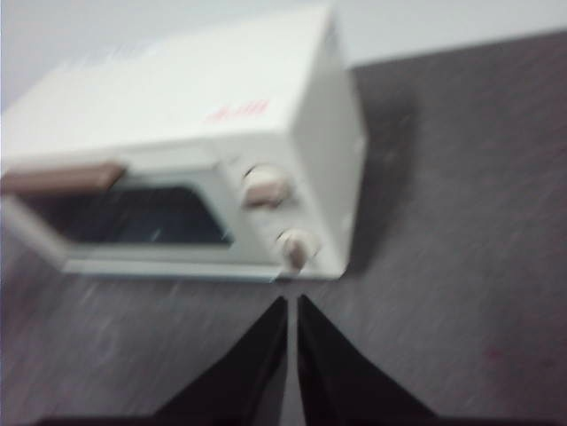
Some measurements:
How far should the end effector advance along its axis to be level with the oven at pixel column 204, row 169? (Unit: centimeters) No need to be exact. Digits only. 19
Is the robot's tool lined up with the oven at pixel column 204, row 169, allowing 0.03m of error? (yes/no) No
